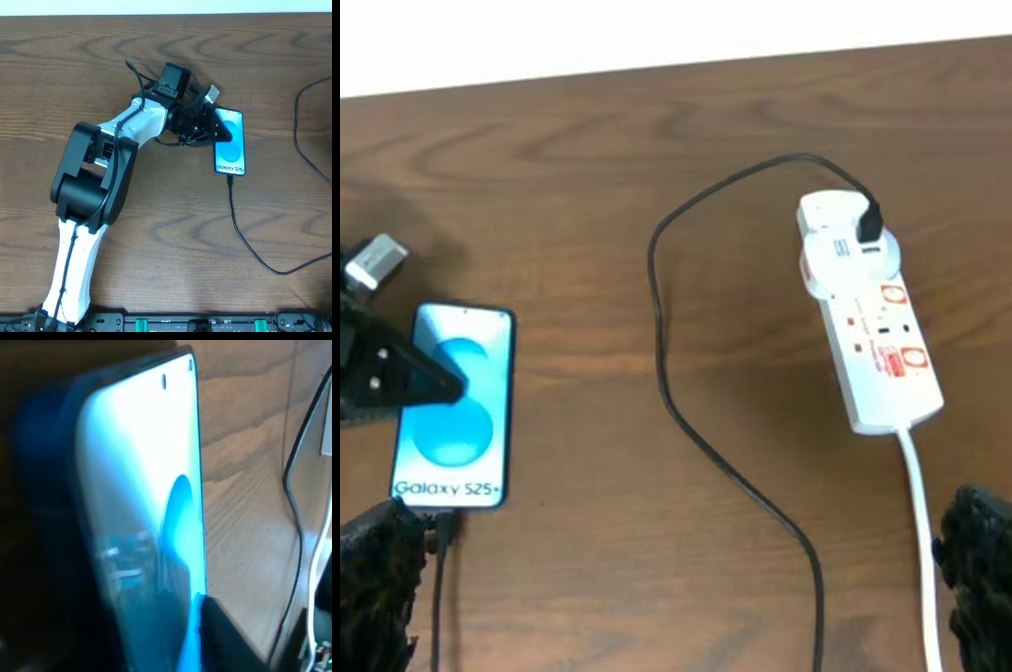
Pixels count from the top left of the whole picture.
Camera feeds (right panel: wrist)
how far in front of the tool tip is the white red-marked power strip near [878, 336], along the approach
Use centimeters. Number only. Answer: 32.7
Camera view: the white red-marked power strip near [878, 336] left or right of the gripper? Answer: right
